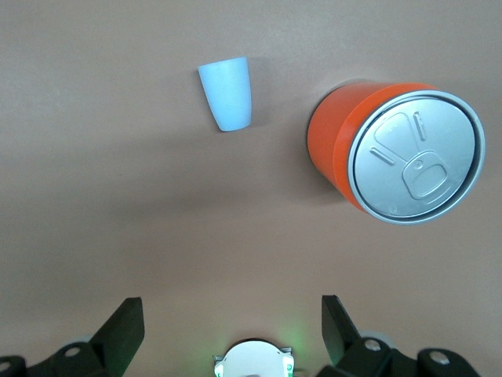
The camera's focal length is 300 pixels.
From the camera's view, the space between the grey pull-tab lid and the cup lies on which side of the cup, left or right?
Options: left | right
right

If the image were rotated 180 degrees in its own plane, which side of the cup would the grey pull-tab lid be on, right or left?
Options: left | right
left

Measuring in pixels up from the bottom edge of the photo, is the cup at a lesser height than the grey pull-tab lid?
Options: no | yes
no

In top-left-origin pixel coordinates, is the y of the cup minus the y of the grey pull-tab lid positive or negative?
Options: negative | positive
negative

